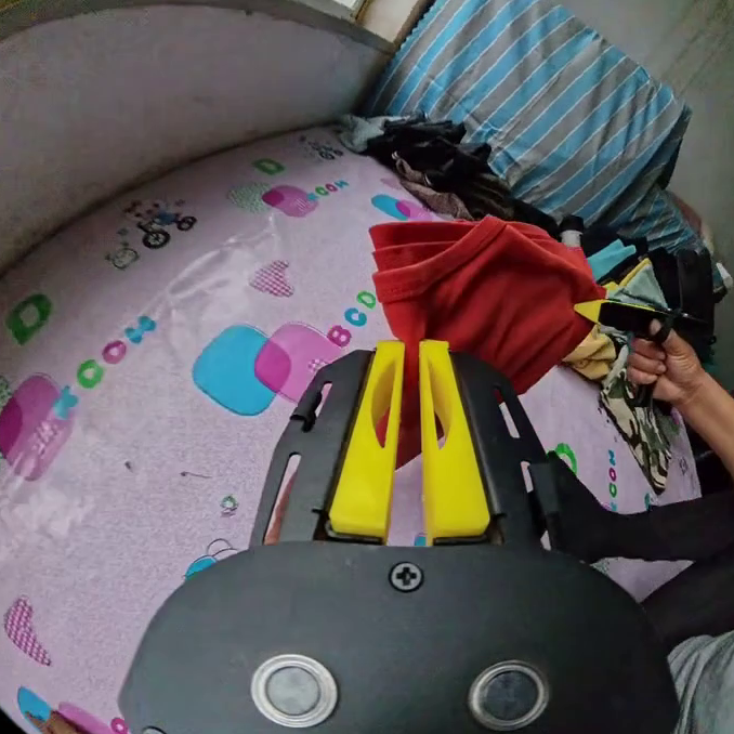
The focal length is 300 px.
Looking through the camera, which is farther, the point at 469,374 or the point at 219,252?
the point at 219,252

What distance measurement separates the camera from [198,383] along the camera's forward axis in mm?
368

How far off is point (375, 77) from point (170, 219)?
112.7cm

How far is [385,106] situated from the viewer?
3.320ft

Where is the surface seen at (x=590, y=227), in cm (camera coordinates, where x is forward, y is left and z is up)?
(92.5, -88.7, 55.0)

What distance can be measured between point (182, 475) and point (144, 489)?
50 mm

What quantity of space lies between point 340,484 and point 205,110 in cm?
81.5

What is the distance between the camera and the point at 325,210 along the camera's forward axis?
0.66 meters

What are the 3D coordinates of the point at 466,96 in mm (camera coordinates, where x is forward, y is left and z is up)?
(860, -365, 1059)

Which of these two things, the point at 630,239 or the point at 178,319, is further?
the point at 630,239

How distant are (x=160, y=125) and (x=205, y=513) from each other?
0.68 m

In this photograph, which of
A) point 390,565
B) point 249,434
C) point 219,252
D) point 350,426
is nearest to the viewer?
point 390,565

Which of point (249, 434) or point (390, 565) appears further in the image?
point (249, 434)

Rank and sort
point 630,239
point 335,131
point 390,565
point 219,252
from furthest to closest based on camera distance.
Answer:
point 335,131, point 630,239, point 219,252, point 390,565

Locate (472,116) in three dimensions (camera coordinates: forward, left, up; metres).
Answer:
(0.901, -0.396, 0.988)

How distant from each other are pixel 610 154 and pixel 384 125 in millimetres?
898

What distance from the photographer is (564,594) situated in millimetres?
41

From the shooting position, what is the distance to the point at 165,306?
0.40 meters

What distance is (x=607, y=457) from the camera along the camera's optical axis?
591 millimetres

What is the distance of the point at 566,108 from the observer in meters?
0.72

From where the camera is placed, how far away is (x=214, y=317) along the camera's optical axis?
0.42 m

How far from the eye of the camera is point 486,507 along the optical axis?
6.5 centimetres

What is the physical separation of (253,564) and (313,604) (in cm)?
1.5
